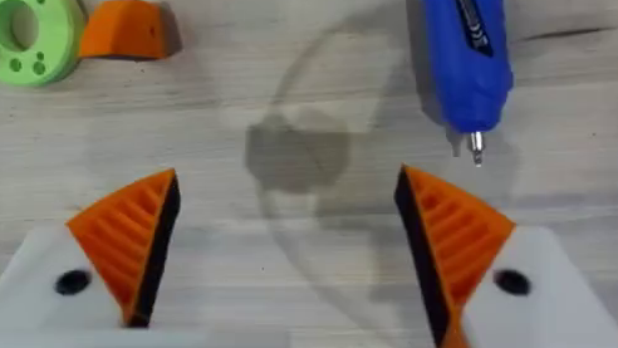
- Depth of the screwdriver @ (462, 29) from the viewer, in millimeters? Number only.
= 280
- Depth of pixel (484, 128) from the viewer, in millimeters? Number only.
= 298
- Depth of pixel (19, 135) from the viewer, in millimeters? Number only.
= 362
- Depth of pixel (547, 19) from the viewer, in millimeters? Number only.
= 314
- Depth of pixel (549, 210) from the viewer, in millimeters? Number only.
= 342
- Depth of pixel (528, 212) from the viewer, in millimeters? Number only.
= 343
